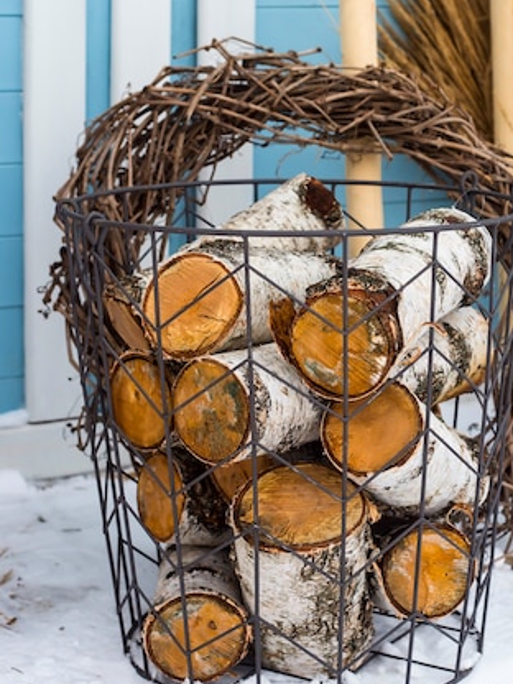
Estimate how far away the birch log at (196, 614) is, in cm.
126.9
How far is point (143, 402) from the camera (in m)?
1.322
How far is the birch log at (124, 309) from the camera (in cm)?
134.4
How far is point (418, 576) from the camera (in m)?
1.354
